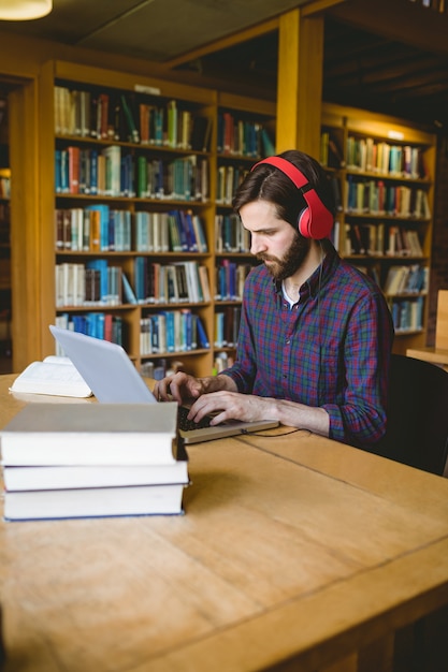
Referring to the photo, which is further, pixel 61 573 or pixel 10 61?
pixel 10 61

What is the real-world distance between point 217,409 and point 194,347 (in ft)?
11.0

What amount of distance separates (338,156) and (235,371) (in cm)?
388

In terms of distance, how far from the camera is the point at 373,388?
1.62 m

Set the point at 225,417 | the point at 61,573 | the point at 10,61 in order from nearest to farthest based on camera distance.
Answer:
1. the point at 61,573
2. the point at 225,417
3. the point at 10,61

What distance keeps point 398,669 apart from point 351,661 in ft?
1.55

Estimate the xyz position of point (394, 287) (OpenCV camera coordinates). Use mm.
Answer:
(1620, -464, 6145)

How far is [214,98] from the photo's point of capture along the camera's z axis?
4.65 m

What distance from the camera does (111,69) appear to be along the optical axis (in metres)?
4.51

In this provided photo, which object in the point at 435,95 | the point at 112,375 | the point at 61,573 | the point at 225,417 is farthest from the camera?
the point at 435,95

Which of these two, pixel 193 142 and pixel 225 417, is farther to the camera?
pixel 193 142

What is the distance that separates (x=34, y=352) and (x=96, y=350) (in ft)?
10.5

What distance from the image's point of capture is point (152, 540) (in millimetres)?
933

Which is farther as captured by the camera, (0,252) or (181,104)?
(0,252)

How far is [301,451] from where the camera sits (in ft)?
4.50

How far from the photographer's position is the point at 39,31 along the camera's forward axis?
427 centimetres

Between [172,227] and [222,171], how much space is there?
0.60m

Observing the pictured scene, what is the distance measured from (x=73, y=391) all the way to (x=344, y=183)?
4.19 meters

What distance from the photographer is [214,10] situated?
382cm

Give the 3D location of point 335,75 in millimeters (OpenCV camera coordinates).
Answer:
(1085, -2529, 6289)

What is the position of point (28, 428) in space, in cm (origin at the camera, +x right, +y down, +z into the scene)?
(-29, 14, 95)

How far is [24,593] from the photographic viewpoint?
2.59ft

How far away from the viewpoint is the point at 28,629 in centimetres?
71
